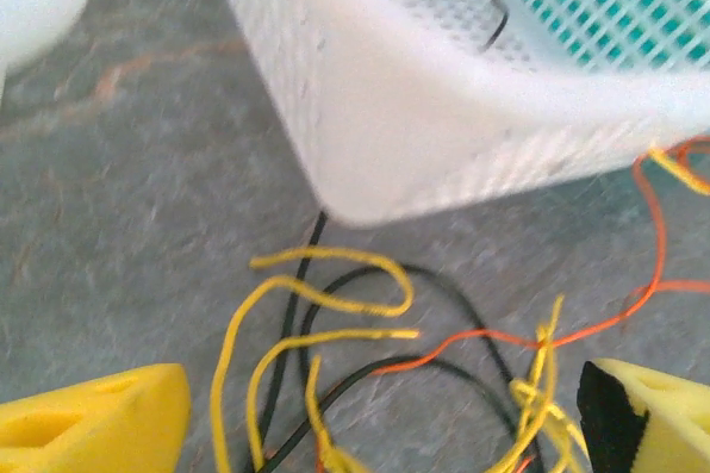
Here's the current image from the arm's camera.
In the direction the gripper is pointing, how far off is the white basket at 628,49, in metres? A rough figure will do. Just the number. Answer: 0.21
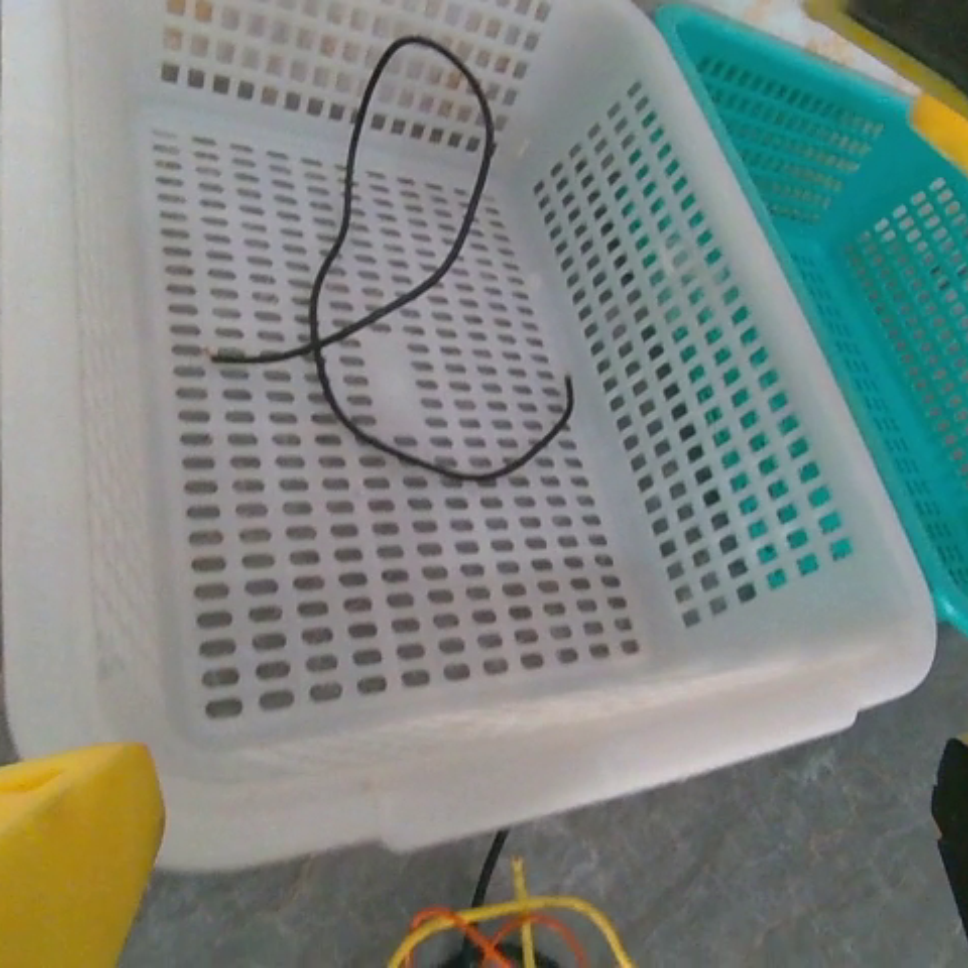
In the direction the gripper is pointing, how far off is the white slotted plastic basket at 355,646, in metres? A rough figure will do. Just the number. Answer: 0.15
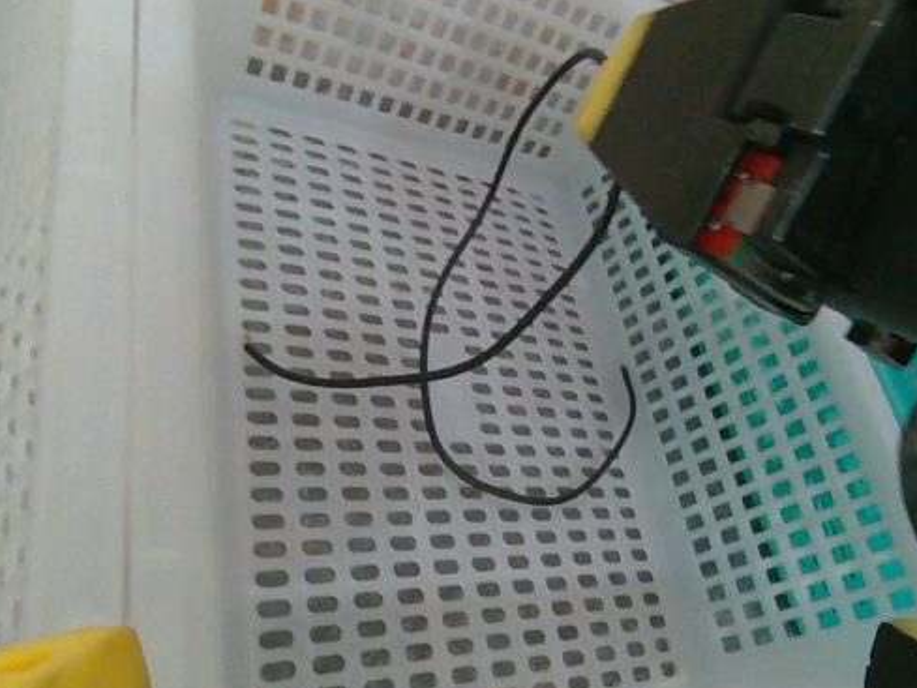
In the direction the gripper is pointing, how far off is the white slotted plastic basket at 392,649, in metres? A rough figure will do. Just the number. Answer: 0.11
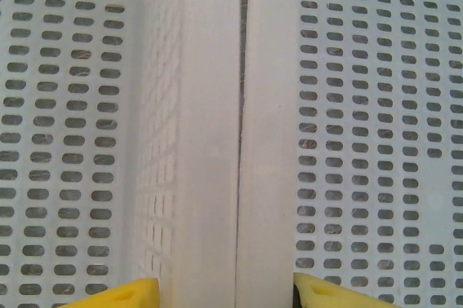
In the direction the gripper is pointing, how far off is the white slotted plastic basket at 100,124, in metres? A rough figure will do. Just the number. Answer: 0.09
